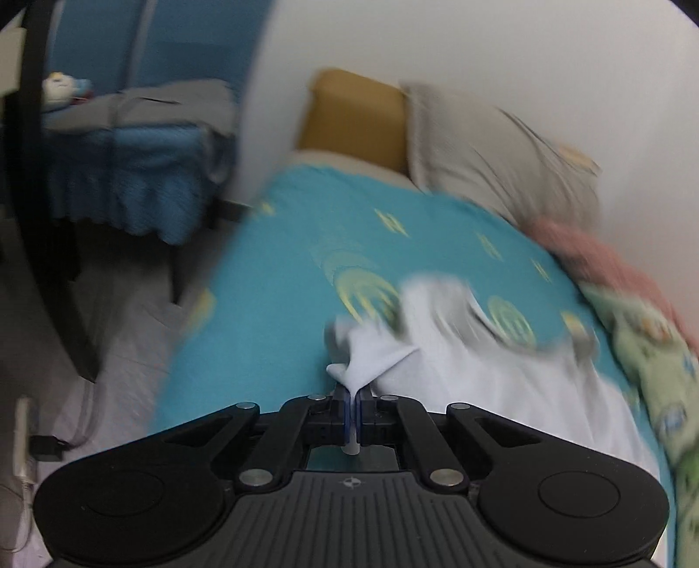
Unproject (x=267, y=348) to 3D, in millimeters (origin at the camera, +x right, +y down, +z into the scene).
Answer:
(-68, 34, 251)

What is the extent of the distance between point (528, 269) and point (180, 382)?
582 mm

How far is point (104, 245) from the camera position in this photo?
28.73 inches

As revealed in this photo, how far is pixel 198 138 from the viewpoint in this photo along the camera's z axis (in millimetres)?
477

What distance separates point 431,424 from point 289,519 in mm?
50

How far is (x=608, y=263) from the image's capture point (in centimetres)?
56.3

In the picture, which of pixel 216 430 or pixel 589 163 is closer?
pixel 216 430

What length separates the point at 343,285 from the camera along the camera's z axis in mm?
328

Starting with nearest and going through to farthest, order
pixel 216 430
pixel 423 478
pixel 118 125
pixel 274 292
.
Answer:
pixel 423 478 < pixel 216 430 < pixel 274 292 < pixel 118 125

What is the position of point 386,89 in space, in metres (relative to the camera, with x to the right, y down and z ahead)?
(0.081, -0.517, 0.657)

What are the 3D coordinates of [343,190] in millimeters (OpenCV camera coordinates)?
(-15, -178, 489)

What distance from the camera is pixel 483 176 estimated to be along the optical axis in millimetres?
627

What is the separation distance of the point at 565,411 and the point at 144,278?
0.909 meters

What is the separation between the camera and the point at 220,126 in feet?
1.756

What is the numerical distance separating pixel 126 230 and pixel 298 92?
563mm

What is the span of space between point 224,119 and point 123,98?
248 millimetres

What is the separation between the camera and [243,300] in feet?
0.941

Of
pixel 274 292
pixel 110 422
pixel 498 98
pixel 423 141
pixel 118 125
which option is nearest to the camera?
pixel 274 292

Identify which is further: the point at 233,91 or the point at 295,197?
the point at 233,91

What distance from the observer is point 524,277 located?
51.5cm

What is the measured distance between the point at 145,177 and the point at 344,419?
0.599 m

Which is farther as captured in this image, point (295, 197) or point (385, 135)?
point (385, 135)

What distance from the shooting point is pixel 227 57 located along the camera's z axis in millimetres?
621
